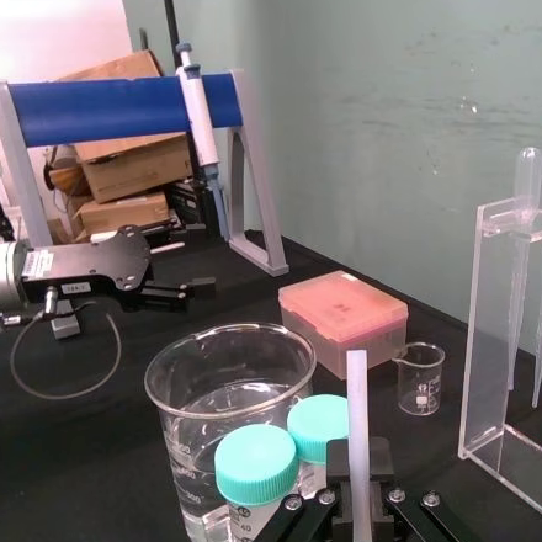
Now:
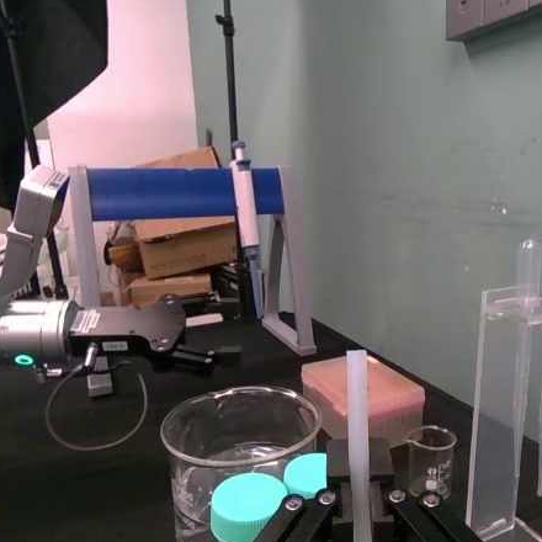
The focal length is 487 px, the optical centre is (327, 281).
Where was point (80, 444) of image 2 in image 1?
[54, 390]
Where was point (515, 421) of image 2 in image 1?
[510, 338]
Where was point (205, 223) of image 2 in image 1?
[153, 139]
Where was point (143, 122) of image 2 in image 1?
[65, 24]
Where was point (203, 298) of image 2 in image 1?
[166, 227]
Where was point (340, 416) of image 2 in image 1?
[325, 341]
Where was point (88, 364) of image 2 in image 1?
[49, 310]
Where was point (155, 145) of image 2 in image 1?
[84, 51]
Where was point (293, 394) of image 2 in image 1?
[283, 330]
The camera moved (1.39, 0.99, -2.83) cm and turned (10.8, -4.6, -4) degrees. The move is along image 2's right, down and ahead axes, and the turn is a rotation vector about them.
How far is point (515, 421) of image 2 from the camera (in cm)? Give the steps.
Same point in image 1: (510, 338)
Lens distortion: small
Corrected for the turn = (510, 338) rotated by (-10.8, 4.6, 4) degrees = (557, 454)
Disparity in x = 557 − 515 = 42 px
Pixels from centre = 557 − 327 = 230 px
Depth = (focal length × move right − pixels from centre × move ahead) / disparity = (487 × 1.39 − 230 × (-2.83)) / 42 = (676.93 − (-650.9)) / 42 = 1327.83 / 42 = 31.6 cm
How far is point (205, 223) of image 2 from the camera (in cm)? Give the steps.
Same point in image 1: (153, 139)
Lens distortion: small
Corrected for the turn = (153, 139) rotated by (-10.8, 4.6, 4) degrees = (208, 227)
Disparity in y = 227 − 223 = 4 px, too small to triangulate
Depth by eye ≈ 189.6 cm
